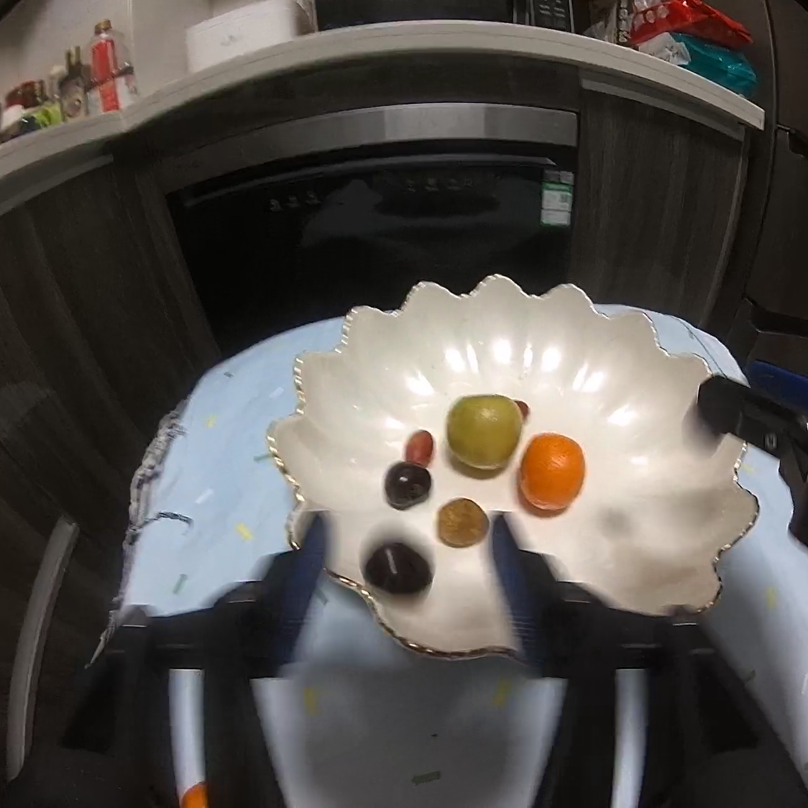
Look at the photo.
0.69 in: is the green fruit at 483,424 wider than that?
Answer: Yes.
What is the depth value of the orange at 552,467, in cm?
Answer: Around 19.0 cm.
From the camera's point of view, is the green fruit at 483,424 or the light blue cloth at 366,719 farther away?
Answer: Farther: the green fruit
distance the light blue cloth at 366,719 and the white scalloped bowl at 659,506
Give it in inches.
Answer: 8.0 in or so.
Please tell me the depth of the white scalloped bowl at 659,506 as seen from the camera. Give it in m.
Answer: Estimated at 0.192 m.
